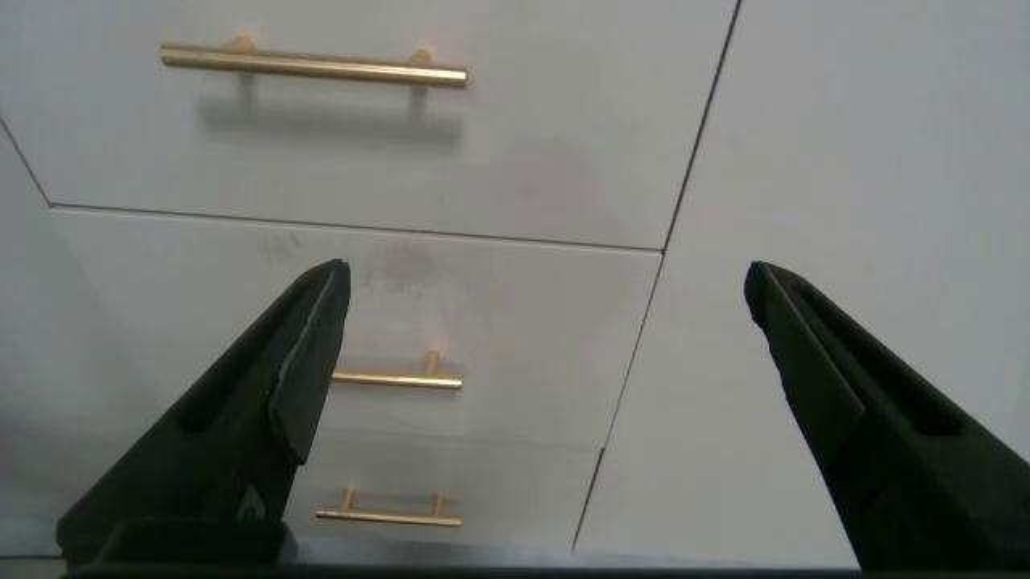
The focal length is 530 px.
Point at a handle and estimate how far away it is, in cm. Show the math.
Position in the image: (234, 57)
Endpoints: (160, 49), (468, 71)
Apparent size = √((468 − 160)² + (71 − 49)²) = 309 px
Actual size ≈ 13.9 cm
Distance = focal length × actual size / apparent size = 530 × 13.9 / 309 = 23.8 cm
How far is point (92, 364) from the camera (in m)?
0.41
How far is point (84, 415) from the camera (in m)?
0.46
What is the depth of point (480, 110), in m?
0.28
